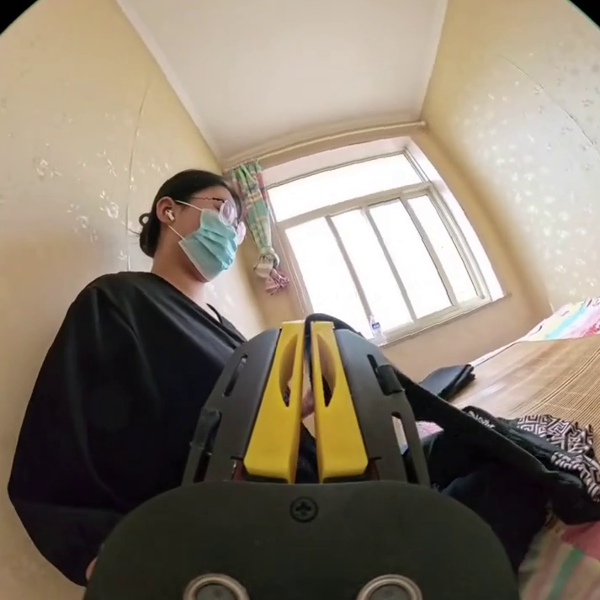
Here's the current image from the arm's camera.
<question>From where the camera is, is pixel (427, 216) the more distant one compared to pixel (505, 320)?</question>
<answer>yes</answer>
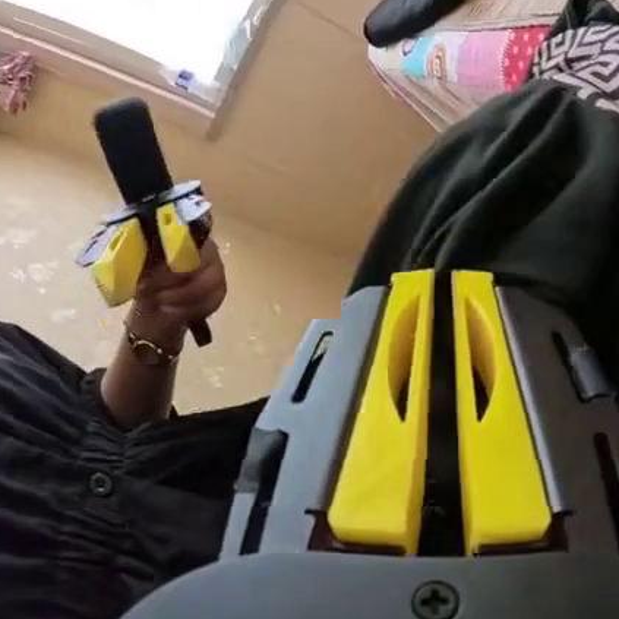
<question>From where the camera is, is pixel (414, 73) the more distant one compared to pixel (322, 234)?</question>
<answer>no</answer>
